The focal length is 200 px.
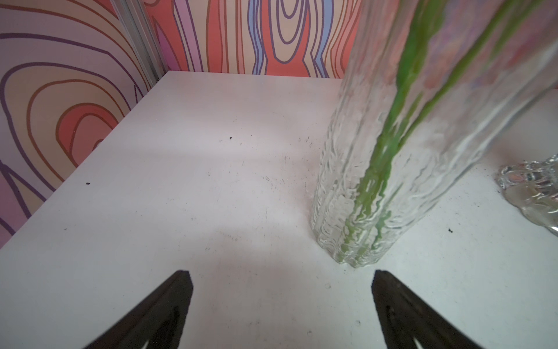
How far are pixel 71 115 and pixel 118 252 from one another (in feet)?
0.74

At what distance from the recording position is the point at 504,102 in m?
0.06

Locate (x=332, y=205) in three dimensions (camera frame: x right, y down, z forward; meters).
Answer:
(0.037, 0.022, 0.137)

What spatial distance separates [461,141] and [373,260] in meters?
0.12

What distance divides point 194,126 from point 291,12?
26.0 cm

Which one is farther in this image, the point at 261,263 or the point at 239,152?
the point at 239,152

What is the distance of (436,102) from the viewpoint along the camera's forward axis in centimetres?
6.8

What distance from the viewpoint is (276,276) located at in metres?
0.16

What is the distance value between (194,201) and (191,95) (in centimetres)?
21.2

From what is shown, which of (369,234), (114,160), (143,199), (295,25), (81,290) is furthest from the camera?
(295,25)

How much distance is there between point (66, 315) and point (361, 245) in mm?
222

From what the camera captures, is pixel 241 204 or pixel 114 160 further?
pixel 114 160

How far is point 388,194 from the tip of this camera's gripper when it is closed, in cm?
6.9

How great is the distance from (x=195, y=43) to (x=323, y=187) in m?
0.41

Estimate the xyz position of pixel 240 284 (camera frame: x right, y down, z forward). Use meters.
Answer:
(-0.031, 0.085, 0.156)

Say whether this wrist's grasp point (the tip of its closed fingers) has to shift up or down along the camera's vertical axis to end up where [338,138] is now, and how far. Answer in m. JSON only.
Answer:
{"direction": "up", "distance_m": 0.068}

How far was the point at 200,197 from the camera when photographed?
0.683ft

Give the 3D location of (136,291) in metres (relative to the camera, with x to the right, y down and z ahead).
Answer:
(-0.113, 0.089, 0.153)

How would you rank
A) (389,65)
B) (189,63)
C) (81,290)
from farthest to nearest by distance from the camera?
1. (189,63)
2. (81,290)
3. (389,65)

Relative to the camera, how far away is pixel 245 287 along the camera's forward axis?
0.15 meters

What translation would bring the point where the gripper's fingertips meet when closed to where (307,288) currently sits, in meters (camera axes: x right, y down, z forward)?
(0.022, 0.037, 0.060)

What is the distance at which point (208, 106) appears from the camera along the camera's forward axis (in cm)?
31.8

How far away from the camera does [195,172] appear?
0.753ft

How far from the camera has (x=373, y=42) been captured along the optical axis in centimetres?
7.5

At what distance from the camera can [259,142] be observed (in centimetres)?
26.4

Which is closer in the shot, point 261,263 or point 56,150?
point 261,263

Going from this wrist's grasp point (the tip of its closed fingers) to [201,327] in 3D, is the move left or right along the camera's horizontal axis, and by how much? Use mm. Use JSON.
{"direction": "left", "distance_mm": 56}
